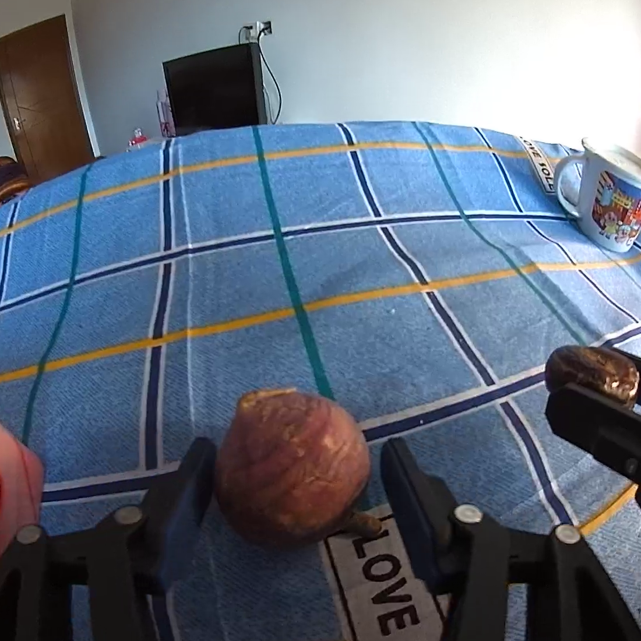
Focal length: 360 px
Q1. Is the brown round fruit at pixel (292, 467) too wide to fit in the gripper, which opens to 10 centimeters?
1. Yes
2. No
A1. 2

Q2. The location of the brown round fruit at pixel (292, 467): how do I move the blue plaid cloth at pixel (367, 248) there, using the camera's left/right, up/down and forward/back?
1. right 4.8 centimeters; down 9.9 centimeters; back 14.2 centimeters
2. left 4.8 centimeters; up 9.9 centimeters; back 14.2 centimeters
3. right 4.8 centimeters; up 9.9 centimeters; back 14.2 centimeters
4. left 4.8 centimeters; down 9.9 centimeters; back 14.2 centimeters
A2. 4

